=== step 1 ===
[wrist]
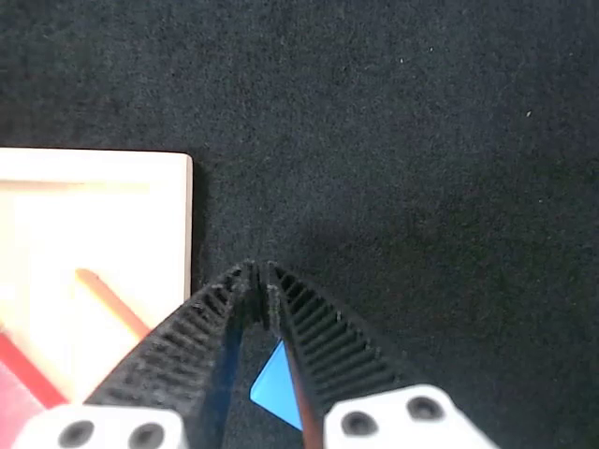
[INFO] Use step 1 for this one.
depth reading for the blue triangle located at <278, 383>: 14 cm.
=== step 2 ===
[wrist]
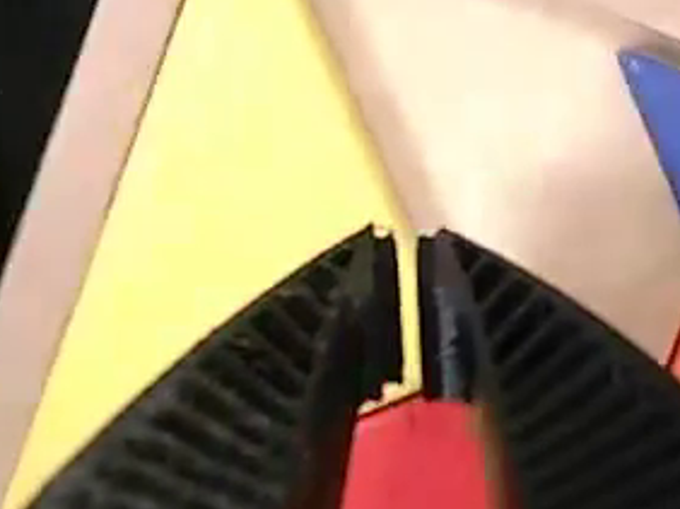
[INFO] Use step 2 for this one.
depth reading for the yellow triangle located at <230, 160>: 14 cm.
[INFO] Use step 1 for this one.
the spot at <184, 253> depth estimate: 14 cm.
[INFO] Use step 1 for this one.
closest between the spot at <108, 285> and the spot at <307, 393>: The spot at <307, 393>.
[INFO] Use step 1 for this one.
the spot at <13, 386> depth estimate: 14 cm.
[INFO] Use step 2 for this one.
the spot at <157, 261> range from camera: 15 cm.
